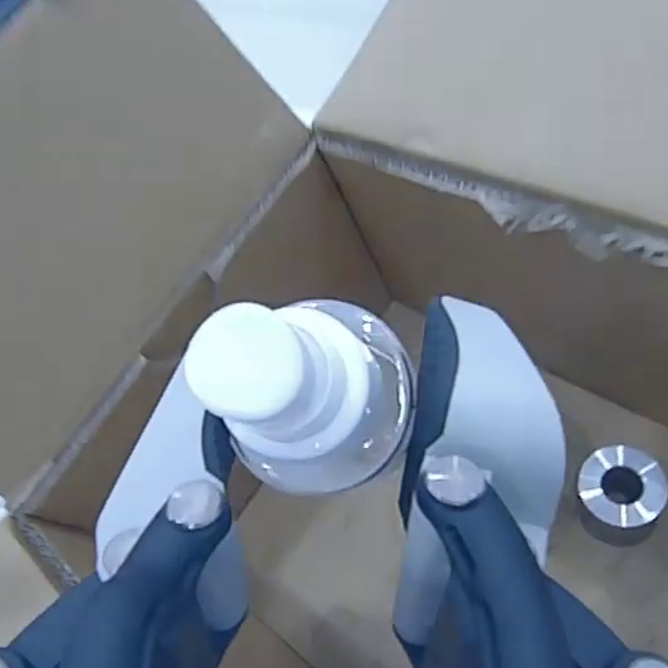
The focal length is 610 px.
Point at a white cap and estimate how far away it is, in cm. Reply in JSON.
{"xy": [287, 379], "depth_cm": 8.9}
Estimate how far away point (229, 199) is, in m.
0.295
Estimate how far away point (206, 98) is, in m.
0.277
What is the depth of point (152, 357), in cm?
29.5
